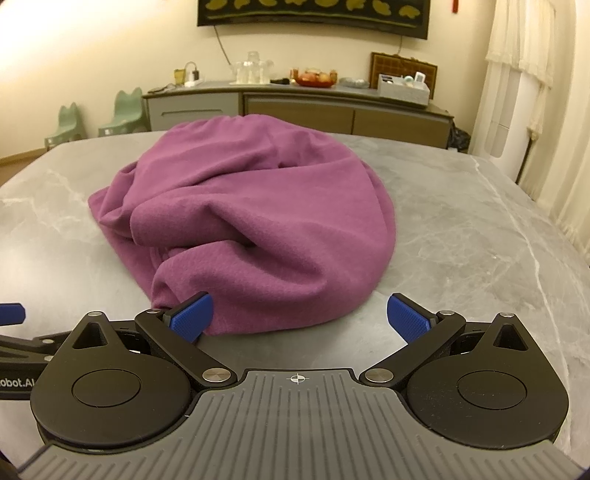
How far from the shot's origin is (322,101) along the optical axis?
52.24 inches

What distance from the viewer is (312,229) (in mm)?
185

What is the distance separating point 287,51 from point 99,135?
1415 mm

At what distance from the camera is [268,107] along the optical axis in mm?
1349

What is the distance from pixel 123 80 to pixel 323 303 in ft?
7.552

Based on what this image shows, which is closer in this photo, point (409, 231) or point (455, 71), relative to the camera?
point (409, 231)

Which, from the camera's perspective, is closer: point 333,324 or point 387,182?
point 333,324

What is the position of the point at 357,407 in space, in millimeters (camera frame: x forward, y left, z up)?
(51, -12, -37)

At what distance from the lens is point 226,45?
4.736 ft

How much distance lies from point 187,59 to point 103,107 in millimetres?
887

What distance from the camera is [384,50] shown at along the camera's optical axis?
4.663 ft

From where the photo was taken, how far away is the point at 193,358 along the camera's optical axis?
2.61 inches

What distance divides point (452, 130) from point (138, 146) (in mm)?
1630

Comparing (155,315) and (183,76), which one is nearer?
(155,315)

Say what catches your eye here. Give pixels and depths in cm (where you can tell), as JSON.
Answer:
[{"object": "long sideboard", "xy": [295, 111], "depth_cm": 135.5}, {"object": "white curtain", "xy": [524, 55]}, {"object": "purple garment", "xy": [258, 222], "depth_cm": 16.9}]

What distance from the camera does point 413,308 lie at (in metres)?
0.106

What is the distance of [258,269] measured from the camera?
0.537 ft

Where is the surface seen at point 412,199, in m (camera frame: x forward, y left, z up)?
(0.368, -0.158, 0.053)
